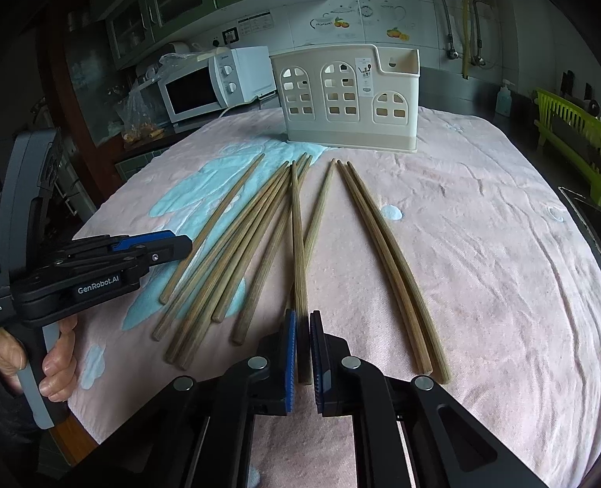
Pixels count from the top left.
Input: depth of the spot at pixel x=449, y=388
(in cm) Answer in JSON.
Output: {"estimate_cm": 8.9}
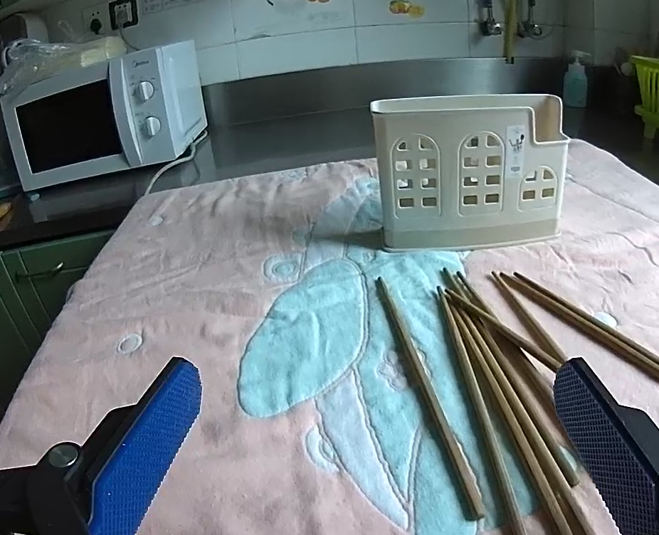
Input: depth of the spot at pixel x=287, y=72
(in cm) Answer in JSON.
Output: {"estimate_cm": 110.6}
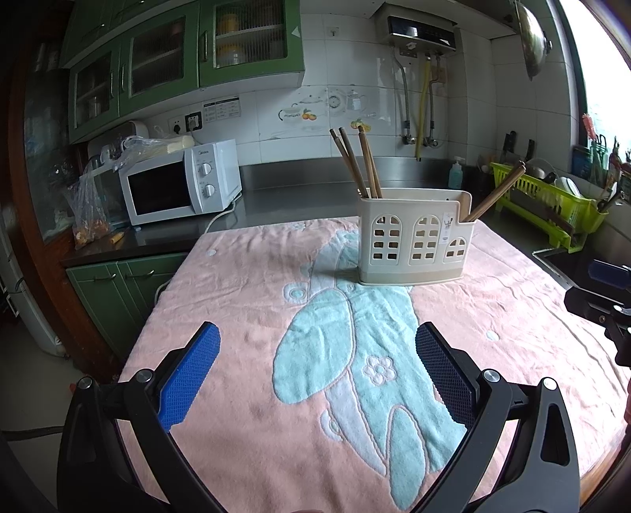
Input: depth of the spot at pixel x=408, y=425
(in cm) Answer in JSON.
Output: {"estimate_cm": 18.2}
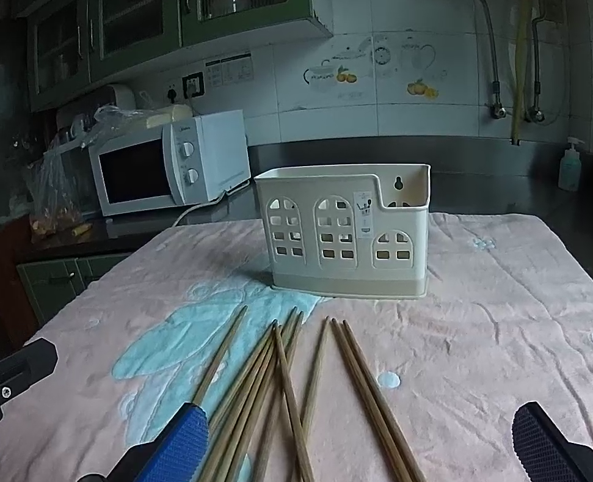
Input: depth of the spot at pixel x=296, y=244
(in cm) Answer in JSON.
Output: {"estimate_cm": 44.0}
